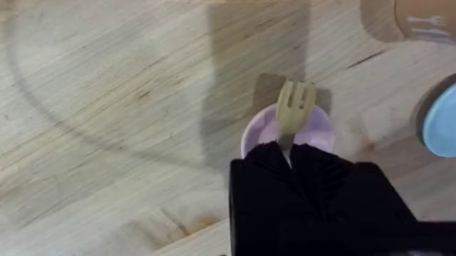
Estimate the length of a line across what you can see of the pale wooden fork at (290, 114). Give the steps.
Physical span ≈ 2.5 cm
Opposite edges: (276, 110), (307, 119)
Span in the image = sqrt((307 - 276)^2 + (119 - 110)^2) = 32 px
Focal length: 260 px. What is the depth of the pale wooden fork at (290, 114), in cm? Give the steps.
Depth = focal length * physical span / span in the image = 260 * 2.5 / 32 = 20.3 cm
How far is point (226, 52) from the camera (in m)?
0.19
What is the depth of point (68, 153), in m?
0.21
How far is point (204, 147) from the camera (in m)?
0.22
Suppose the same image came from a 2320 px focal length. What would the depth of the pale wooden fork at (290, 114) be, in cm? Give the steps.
Depth = focal length * physical span / span in the image = 2320 * 2.5 / 32 = 181.2 cm
